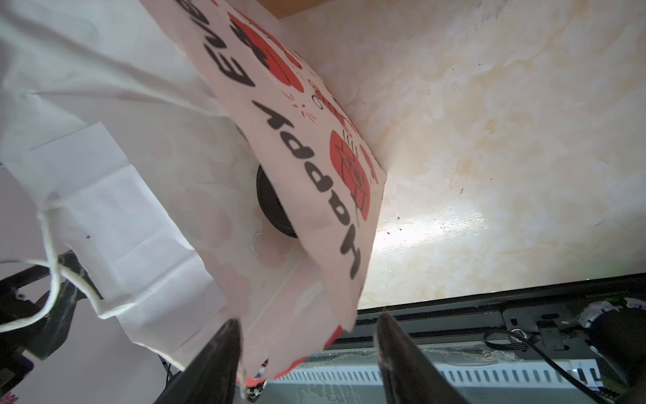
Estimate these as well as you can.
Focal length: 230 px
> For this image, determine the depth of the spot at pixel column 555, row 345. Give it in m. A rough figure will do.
0.27 meters
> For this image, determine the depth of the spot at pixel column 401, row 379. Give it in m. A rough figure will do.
0.07 meters
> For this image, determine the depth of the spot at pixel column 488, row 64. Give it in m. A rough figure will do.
0.24 meters
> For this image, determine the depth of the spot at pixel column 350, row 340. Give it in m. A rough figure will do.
0.40 meters
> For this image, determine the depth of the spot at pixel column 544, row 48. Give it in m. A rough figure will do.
0.22 meters
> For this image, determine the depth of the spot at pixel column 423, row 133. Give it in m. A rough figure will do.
0.28 meters
